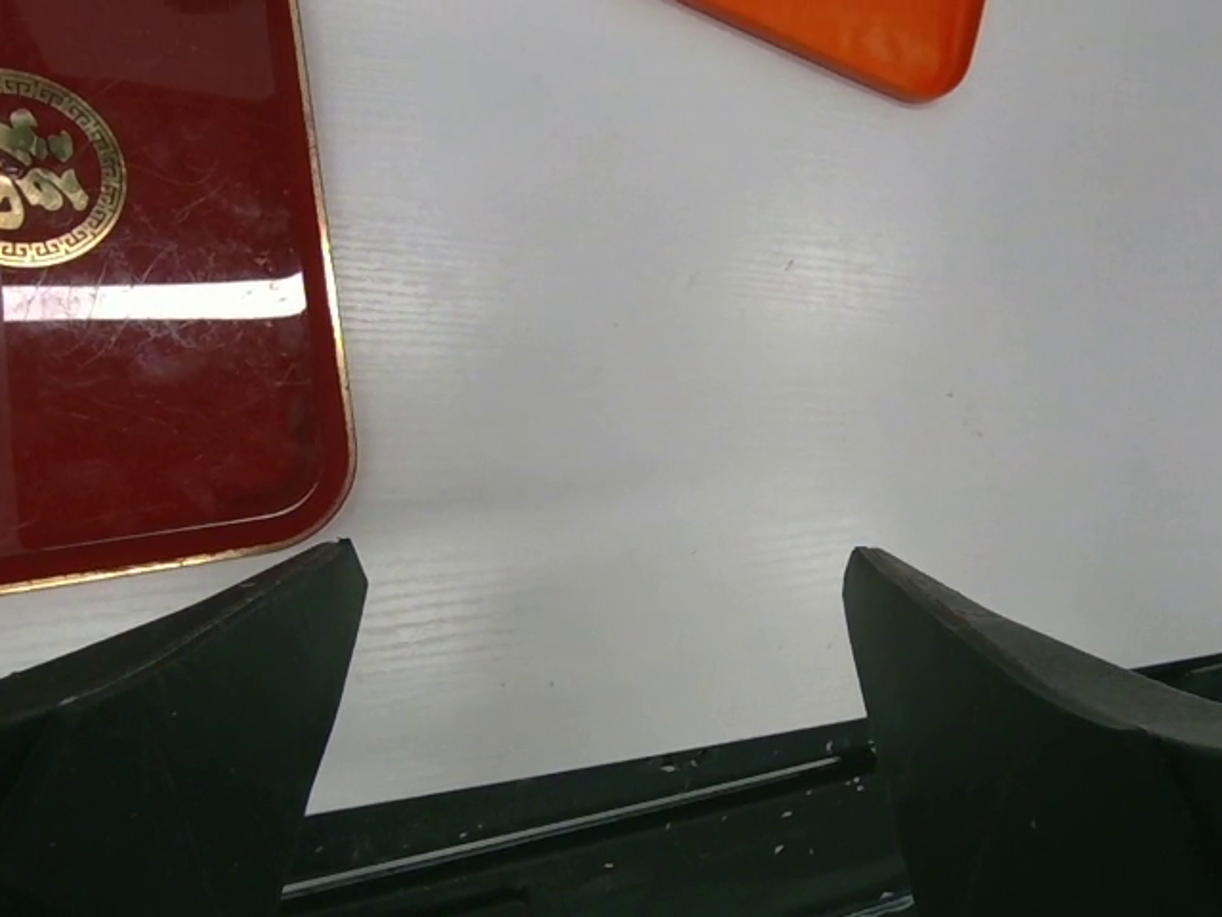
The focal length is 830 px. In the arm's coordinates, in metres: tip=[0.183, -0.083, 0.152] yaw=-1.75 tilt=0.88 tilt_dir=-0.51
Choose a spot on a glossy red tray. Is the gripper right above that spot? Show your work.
Glossy red tray: pixel (83, 396)
Spot straight below the gripper: (467, 485)
Error right in the picture: about -0.115 m
Error up in the picture: about 0.031 m
Picture right, in the arm's axes = (cos(yaw), sin(yaw)) = (cos(-1.75), sin(-1.75)) = (-0.178, -0.984)
Picture up, in the arm's axes = (-sin(yaw), cos(yaw)) = (0.984, -0.178)
Move = error right * picture right + error up * picture up = -0.115 * (-0.178, -0.984) + 0.031 * (0.984, -0.178) = (0.051, 0.108) m
Goal = tip + move = (0.183, -0.083) + (0.051, 0.108) = (0.234, 0.025) m
Length of the move = sqrt(0.051^2 + 0.108^2) = 0.119 m
Lined up (within 0.02 m)? 0.119 >= 0.02, so no
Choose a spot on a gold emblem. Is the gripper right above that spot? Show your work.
Gold emblem: pixel (10, 163)
Spot straight below the gripper: (467, 485)
Error right in the picture: about -0.131 m
Error up in the picture: about 0.098 m
Picture right, in the arm's axes = (cos(yaw), sin(yaw)) = (cos(-1.75), sin(-1.75)) = (-0.178, -0.984)
Picture up, in the arm's axes = (-sin(yaw), cos(yaw)) = (0.984, -0.178)
Move = error right * picture right + error up * picture up = -0.131 * (-0.178, -0.984) + 0.098 * (0.984, -0.178) = (0.120, 0.111) m
Goal = tip + move = (0.183, -0.083) + (0.120, 0.111) = (0.303, 0.028) m
Length of the move = sqrt(0.120^2 + 0.111^2) = 0.163 m
Lined up (within 0.02 m)? 0.163 >= 0.02, so no
